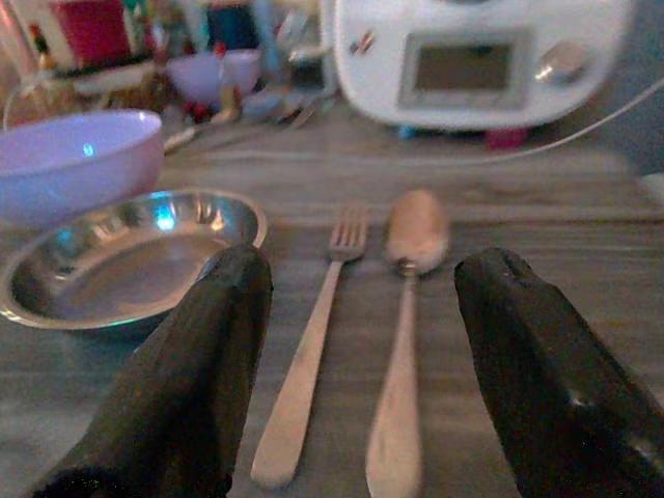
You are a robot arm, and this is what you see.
Input: depth from camera for the surface at (378, 429)
1. 15.3 centimeters
2. 9.2 centimeters
Output: 1
Input: Now determine: the surface at (518, 266) or the surface at (422, 70), which is farther from the camera?
1. the surface at (422, 70)
2. the surface at (518, 266)
Output: 1
Input: Depth reading at the surface at (307, 138)?
1. 44.2 centimeters
2. 25.2 centimeters
Output: 1
Input: Estimate the distance from the camera to the surface at (178, 210).
1. 27.9 centimeters
2. 49.6 centimeters
3. 15.7 centimeters
Output: 1
